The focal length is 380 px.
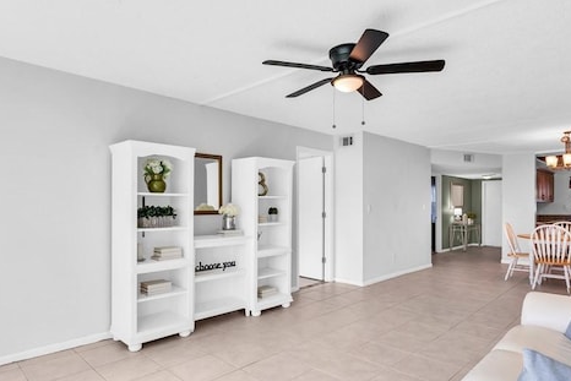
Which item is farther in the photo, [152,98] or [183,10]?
[152,98]

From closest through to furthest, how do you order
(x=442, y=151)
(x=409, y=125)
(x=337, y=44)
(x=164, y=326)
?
(x=337, y=44)
(x=164, y=326)
(x=409, y=125)
(x=442, y=151)

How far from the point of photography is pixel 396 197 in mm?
6455

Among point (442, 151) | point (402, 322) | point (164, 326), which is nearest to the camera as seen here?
point (164, 326)

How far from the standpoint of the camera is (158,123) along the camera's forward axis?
379cm

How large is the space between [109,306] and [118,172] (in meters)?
1.25

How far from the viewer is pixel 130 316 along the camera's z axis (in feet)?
10.2

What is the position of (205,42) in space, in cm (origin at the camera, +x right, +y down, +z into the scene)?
(-57, -103, 267)

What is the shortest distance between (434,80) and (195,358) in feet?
10.5

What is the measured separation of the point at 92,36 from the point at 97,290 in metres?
2.13

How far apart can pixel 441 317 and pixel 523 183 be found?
5093 mm

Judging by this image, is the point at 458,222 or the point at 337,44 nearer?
the point at 337,44

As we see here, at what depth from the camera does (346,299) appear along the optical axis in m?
4.86

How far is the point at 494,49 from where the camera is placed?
2.86 m

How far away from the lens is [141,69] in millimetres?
3146

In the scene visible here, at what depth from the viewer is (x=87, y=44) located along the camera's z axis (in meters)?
2.69

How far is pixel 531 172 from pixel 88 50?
26.6 ft

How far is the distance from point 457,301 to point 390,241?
65.7 inches

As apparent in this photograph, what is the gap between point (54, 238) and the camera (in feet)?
10.1

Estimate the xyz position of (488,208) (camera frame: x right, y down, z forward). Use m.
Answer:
(5.95, 0.57, 11.24)

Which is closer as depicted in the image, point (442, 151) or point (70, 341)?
point (70, 341)

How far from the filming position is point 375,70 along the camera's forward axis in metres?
2.54

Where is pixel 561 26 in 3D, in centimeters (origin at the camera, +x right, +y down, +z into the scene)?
(175, -104, 252)
